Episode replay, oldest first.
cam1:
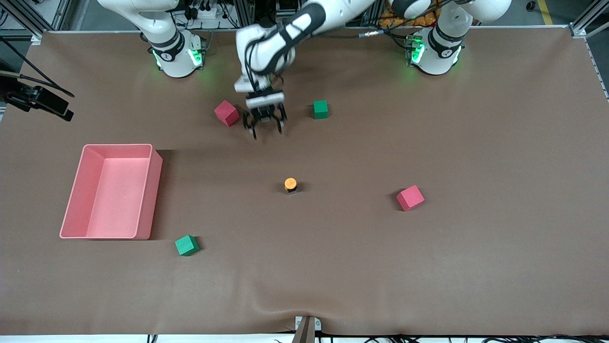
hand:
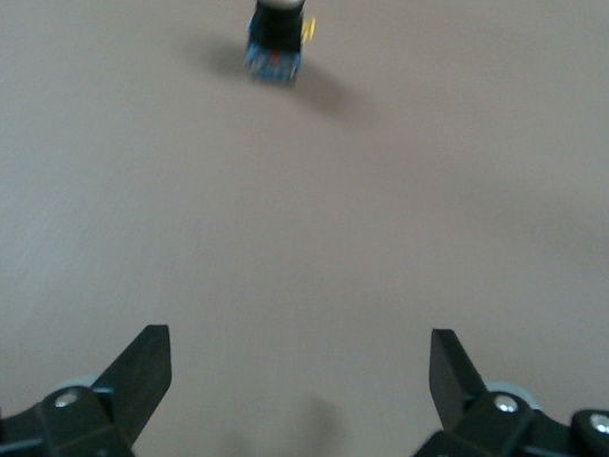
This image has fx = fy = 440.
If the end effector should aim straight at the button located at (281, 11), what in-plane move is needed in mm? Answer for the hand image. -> 18 millimetres left, 156 millimetres up
